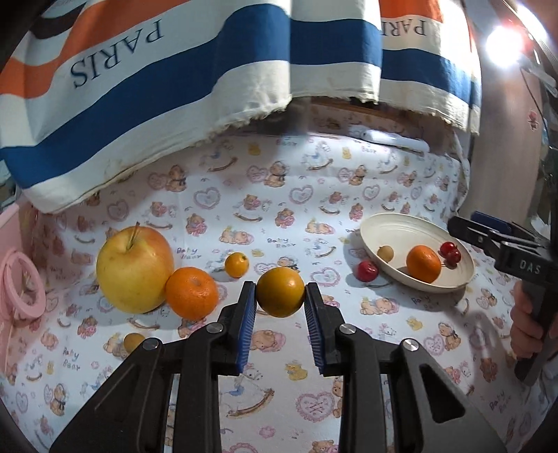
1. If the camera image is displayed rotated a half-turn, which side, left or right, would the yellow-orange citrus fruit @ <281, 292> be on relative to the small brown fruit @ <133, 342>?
Left
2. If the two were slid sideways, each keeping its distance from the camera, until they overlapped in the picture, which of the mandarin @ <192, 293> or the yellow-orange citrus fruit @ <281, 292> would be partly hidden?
The mandarin
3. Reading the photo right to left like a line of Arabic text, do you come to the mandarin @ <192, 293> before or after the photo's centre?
After
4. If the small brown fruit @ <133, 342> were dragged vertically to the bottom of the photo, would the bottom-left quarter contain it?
Yes
